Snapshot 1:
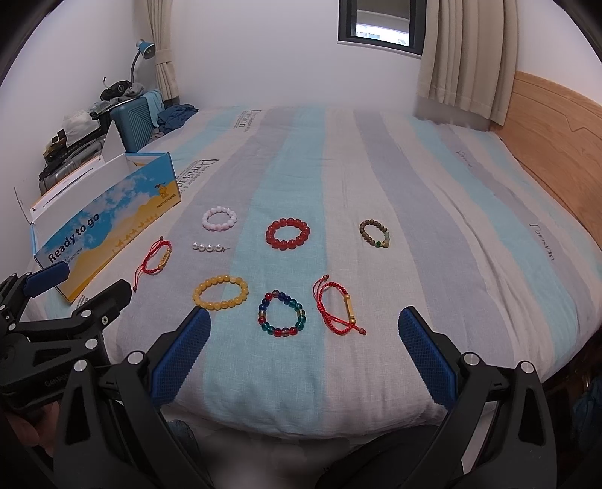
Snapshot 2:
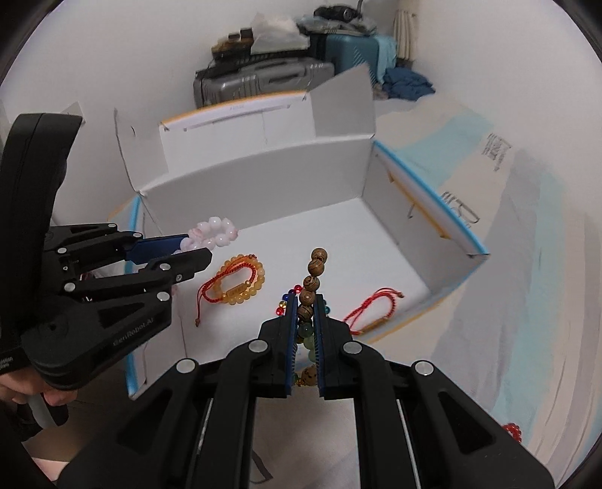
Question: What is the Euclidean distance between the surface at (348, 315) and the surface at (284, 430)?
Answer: 15.9 centimetres

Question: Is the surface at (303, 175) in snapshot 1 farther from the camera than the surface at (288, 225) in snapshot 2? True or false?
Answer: True

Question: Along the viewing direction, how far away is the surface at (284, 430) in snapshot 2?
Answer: 18.8 centimetres

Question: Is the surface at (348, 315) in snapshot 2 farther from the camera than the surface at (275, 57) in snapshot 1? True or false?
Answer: False

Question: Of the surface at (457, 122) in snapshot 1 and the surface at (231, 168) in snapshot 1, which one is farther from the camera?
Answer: The surface at (457, 122) in snapshot 1

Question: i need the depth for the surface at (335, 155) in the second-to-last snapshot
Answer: 70.0 centimetres

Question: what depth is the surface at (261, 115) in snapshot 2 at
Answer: 44.0 centimetres

